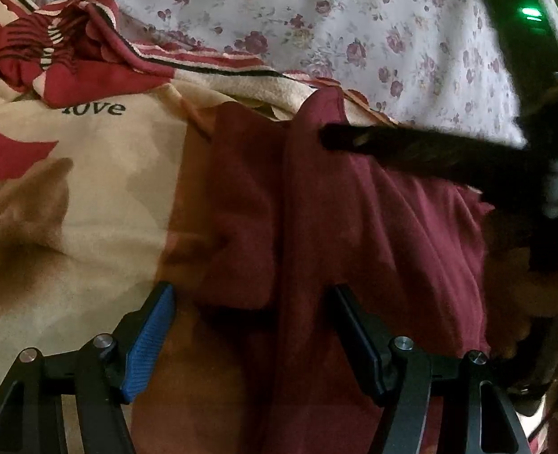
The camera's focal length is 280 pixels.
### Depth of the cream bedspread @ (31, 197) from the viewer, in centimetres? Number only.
10.2

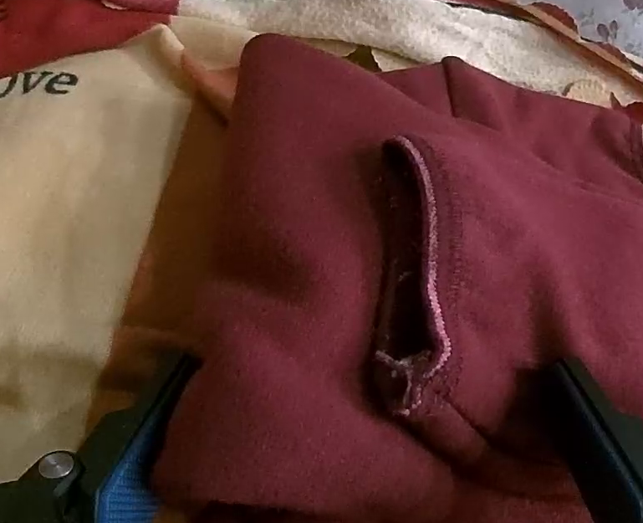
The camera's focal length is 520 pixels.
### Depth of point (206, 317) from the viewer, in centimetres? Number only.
9.5

